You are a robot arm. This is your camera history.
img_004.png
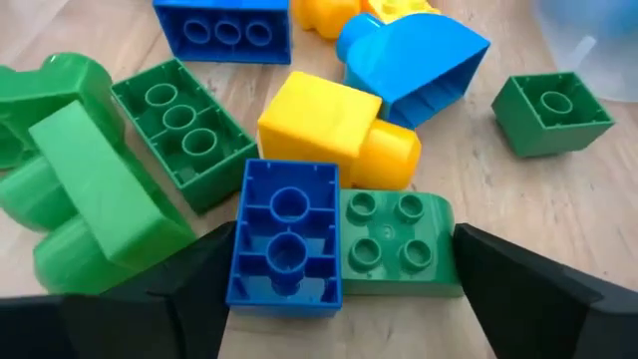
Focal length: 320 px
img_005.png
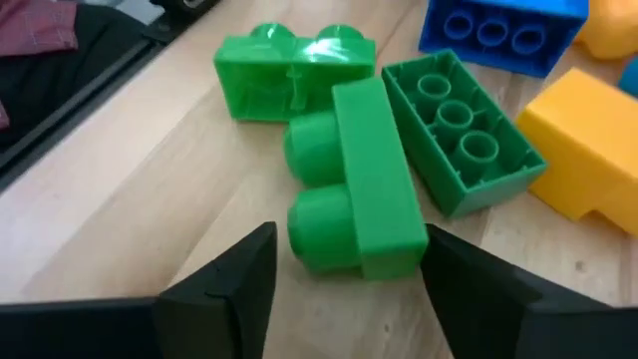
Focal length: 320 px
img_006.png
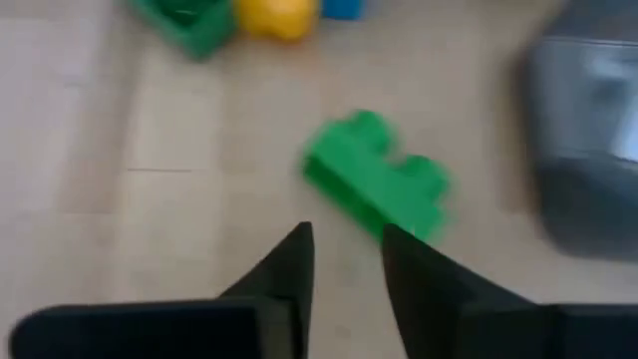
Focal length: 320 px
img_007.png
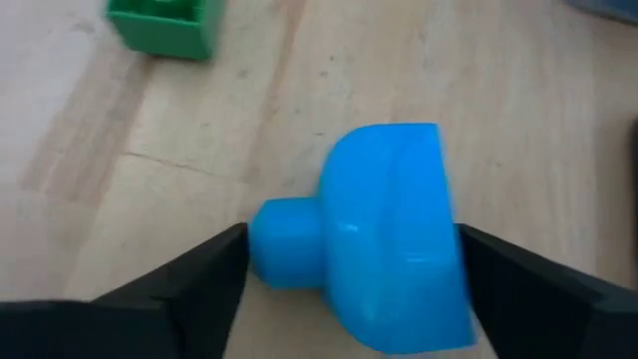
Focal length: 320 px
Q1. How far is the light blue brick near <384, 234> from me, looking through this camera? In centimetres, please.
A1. Close to 8.2 cm.

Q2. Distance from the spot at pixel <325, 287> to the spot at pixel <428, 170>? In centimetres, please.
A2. Looks like 4.3 cm.

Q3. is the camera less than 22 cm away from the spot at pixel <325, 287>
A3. yes

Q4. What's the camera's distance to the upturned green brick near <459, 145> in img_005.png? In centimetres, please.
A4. Close to 11.0 cm.

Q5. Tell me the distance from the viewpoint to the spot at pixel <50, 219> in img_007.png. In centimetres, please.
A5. 10.4 cm.

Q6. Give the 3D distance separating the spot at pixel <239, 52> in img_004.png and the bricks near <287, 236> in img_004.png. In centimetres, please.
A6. About 11.2 cm.

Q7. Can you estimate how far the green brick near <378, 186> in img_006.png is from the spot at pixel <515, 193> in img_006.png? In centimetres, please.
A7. About 8.3 cm apart.

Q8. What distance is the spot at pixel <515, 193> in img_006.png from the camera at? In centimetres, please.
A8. 16.1 cm, roughly.

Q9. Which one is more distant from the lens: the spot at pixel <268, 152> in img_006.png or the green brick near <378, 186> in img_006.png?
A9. I'd go with the spot at pixel <268, 152> in img_006.png.

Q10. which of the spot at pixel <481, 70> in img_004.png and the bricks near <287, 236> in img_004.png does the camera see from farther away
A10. That would be the spot at pixel <481, 70> in img_004.png.

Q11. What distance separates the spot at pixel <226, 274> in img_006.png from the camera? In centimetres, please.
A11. Close to 14.2 cm.

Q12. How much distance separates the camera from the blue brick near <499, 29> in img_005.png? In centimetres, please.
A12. It's about 14.6 cm away.

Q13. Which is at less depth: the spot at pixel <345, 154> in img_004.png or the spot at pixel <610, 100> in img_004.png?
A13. The spot at pixel <345, 154> in img_004.png, by the look of it.

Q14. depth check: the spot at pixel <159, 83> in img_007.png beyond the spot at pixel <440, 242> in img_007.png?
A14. yes

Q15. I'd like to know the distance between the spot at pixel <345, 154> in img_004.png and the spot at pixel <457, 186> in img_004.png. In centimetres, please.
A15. Approximately 5.4 cm.

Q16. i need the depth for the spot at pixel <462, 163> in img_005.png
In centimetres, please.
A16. Looks like 10.9 cm.

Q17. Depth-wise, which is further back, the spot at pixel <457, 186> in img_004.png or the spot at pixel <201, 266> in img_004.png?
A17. That's the spot at pixel <457, 186> in img_004.png.

